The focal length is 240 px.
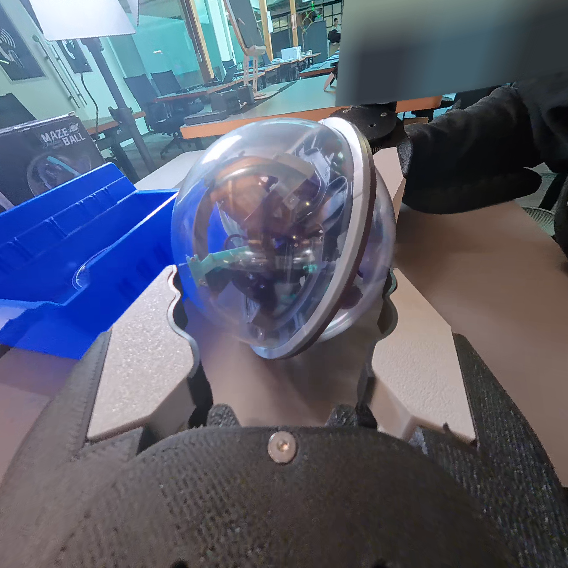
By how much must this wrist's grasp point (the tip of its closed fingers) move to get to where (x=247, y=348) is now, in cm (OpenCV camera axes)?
(-3.2, 7.3, 6.1)

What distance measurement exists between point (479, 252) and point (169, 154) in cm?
465.9

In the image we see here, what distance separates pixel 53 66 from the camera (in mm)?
3609

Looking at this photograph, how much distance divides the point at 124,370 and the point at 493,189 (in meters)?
0.433

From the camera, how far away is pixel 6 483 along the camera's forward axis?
4.8 cm

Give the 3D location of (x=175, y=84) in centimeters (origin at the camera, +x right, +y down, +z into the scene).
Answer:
(-189.2, -347.8, 414.7)

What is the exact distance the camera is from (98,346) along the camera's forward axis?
0.078 m

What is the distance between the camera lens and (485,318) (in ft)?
0.659

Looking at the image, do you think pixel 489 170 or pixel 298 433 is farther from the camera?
pixel 489 170

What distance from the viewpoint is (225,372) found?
0.201 m

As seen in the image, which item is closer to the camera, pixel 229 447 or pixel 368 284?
pixel 229 447

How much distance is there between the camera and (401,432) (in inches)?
2.45

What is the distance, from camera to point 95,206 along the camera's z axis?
0.358 metres

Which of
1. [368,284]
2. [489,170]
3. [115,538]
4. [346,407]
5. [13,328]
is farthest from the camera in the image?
[489,170]

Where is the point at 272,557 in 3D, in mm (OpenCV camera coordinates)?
(-2, 43, 37)

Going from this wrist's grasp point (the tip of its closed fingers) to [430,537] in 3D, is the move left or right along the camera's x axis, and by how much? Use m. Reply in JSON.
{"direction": "right", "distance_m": 0.024}

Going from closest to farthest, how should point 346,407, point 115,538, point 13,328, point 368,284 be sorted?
point 115,538 < point 346,407 < point 368,284 < point 13,328

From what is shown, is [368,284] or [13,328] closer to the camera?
[368,284]

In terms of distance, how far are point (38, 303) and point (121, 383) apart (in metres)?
0.120

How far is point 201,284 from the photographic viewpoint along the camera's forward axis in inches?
4.89

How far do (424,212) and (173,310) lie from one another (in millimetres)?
351

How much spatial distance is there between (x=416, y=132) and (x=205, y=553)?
0.392 m

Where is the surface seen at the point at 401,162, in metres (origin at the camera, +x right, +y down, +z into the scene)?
(0.104, -0.108, 0.211)

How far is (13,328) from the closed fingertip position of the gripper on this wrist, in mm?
227

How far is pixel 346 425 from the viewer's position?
5.8cm

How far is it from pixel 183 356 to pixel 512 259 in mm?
318

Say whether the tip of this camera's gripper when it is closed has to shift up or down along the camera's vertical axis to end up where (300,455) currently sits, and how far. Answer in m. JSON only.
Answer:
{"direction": "down", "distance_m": 0.050}
